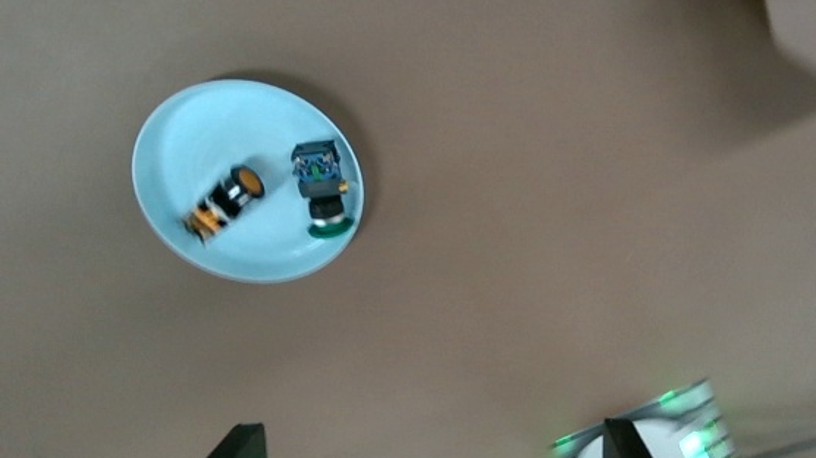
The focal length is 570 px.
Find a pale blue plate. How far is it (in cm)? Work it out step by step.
Position in the image: (216, 125)
Edge pixels: (135, 144), (359, 219)
Size in the image = √((359 - 135)² + (219 - 144)²) = 236 px
Physical size ≈ 18.7 cm
Distance = focal length · physical size / size in the image = 570 · 18.7 / 236 = 45.2 cm
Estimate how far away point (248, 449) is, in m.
0.137
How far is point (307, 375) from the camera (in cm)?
59.9
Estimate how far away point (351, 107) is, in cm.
47.0
